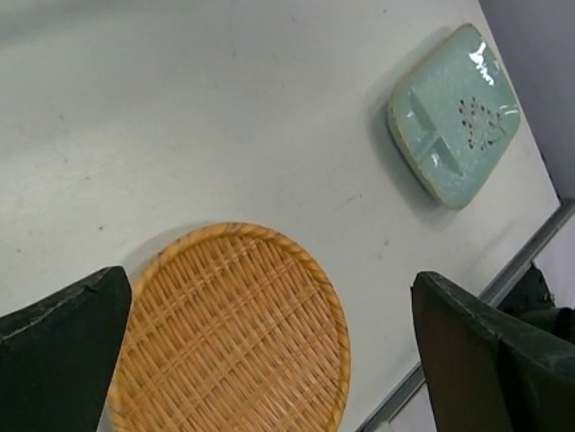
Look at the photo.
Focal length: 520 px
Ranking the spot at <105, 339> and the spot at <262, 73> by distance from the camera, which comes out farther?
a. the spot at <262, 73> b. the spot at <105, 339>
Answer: a
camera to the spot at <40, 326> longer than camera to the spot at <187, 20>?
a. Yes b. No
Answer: b
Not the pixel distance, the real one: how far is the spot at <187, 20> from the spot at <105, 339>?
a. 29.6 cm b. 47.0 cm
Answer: a
